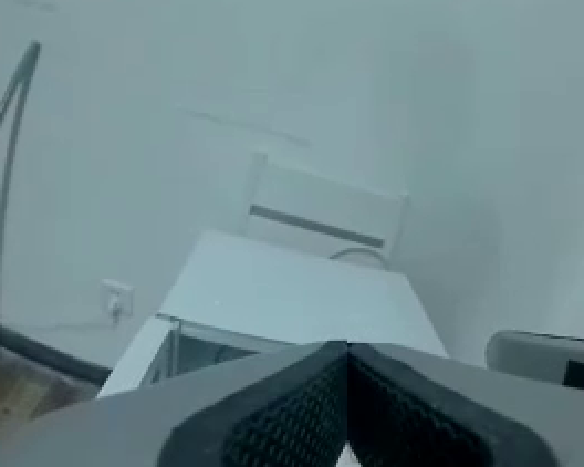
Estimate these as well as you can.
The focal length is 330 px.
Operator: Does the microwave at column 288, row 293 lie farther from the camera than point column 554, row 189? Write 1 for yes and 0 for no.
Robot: 0
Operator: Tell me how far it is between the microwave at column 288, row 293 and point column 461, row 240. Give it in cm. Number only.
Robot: 47.1
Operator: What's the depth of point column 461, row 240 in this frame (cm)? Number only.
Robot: 76.1
